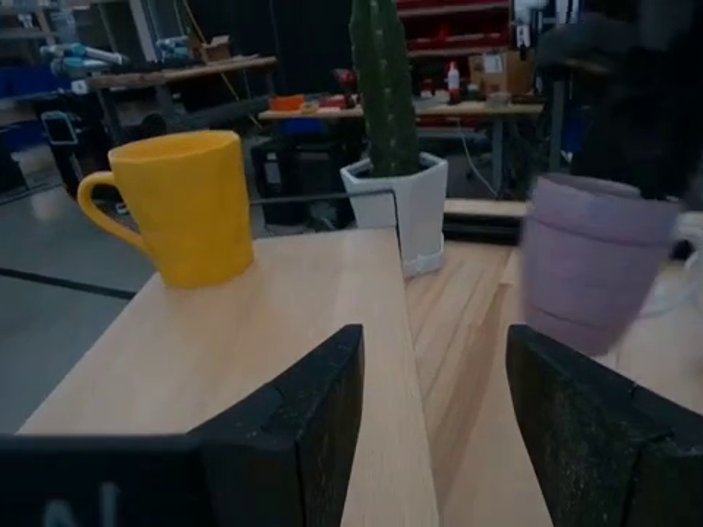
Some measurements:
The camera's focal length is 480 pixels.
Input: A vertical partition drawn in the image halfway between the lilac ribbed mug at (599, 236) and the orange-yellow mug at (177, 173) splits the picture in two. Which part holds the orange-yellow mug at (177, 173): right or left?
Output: left
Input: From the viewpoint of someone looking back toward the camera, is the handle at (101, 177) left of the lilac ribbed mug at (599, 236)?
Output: no
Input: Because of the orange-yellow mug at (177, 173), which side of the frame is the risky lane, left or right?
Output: left
